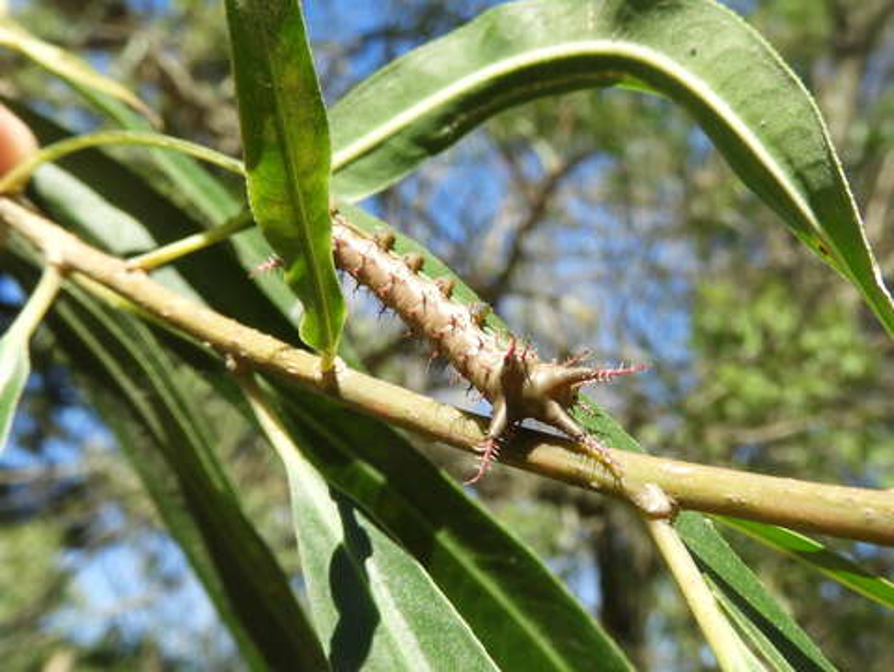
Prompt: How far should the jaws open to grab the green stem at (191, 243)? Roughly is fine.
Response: Approx. 2 mm

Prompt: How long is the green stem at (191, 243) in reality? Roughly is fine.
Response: Approx. 14 mm

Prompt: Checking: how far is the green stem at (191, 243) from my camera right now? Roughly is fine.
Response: Approx. 165 mm

